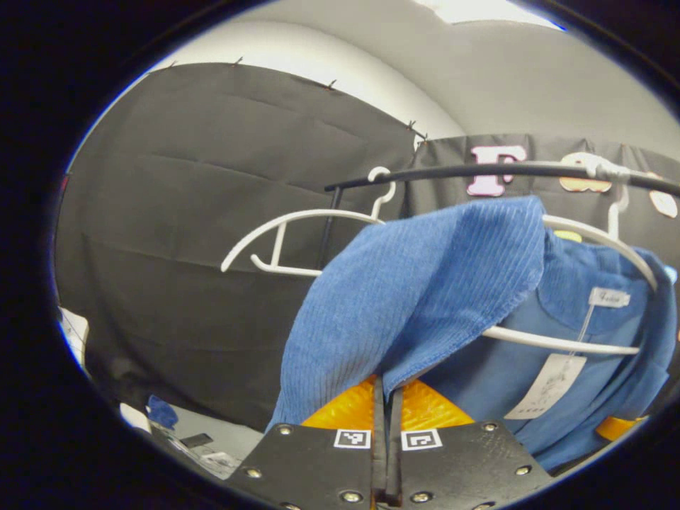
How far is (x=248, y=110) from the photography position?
710 millimetres

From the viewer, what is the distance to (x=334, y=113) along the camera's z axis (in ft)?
3.00

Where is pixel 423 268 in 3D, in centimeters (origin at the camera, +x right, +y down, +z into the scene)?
(4.2, 0.8, 10.9)

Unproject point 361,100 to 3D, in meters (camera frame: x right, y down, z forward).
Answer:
(0.066, -0.986, 0.987)

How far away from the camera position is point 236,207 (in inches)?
29.71

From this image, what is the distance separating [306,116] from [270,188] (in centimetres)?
43.5

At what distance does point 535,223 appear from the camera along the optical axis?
8.3cm

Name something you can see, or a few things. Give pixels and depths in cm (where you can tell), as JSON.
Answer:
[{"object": "black rail", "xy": [494, 170], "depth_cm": 19.2}, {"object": "blue corduroy jacket", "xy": [423, 297], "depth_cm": 11.2}, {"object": "black cloth wall", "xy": [176, 212]}, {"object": "paper tag", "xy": [545, 386]}, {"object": "white hanger", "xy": [565, 343]}]

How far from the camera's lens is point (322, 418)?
0.08 metres

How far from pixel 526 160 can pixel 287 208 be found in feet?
3.50

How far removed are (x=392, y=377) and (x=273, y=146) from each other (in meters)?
0.94

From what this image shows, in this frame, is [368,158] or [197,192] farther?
[368,158]

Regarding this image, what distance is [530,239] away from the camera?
83mm

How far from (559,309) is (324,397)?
0.18m

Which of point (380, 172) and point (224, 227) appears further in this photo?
point (224, 227)

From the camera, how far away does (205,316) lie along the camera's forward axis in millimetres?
739

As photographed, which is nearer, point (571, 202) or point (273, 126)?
point (571, 202)

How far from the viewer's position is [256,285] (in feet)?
2.72
